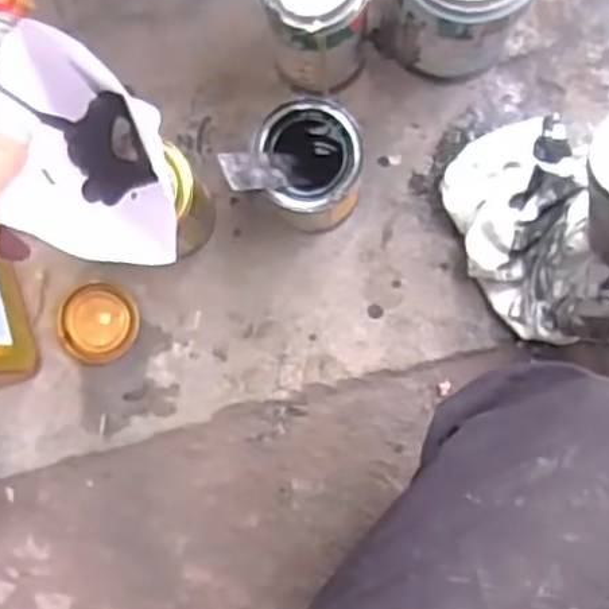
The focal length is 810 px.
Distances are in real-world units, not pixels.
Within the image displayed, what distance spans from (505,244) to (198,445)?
29.6 centimetres

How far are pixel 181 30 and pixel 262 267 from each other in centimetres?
20.1

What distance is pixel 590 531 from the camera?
416 mm

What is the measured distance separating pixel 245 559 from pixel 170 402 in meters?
0.148

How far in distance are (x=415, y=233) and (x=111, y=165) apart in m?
0.289

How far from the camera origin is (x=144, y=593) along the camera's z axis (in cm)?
67.4

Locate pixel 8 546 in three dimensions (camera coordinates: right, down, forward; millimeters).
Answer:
(-251, 206, 673)

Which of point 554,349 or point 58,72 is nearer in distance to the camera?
point 58,72

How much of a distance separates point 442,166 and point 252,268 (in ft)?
0.570

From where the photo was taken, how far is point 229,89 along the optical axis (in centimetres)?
66.5

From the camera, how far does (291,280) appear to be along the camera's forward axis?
66.1 centimetres

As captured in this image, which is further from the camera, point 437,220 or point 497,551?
point 437,220

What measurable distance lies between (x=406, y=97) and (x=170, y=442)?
34.1cm

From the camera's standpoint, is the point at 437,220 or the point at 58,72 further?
the point at 437,220

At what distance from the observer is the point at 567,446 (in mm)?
442

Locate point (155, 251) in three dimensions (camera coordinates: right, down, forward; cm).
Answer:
(-7.8, -2.7, 42.6)

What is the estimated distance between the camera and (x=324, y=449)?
0.664 metres

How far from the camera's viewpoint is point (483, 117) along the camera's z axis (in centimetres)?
66.0

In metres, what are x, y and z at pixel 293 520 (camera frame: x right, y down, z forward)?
(-0.010, 0.182, 0.667)

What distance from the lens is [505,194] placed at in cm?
63.0

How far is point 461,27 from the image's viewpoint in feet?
1.810
